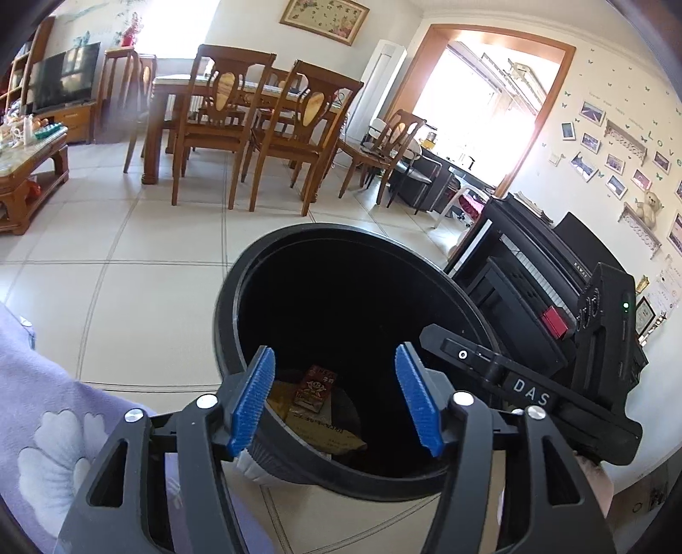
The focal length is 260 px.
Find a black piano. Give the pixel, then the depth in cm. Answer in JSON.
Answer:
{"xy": [533, 256], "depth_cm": 109.4}

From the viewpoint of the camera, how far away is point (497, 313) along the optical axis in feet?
4.520

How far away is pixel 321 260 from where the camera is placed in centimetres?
28.4

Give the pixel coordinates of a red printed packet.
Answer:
(314, 389)

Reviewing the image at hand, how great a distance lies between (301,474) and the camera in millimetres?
106

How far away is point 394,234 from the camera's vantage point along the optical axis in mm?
2203

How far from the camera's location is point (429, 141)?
255.5 centimetres

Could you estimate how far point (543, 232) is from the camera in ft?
3.556

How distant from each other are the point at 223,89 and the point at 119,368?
4.574 feet

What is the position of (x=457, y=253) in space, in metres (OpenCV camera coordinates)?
(0.846, -0.227, 1.678)

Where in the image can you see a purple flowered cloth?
(43, 418)

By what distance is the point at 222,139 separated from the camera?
129.1 cm

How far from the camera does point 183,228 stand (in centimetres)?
126.8

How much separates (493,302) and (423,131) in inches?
88.27

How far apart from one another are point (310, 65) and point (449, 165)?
2228 mm

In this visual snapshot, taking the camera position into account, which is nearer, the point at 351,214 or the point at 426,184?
the point at 351,214

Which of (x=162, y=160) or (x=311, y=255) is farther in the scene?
(x=162, y=160)

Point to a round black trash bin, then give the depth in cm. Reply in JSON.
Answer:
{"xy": [426, 273], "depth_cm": 32.6}

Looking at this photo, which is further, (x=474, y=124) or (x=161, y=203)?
(x=474, y=124)

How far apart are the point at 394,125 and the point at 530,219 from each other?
1.716m

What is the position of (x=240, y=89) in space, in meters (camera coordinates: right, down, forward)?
(-0.514, -1.066, 1.060)
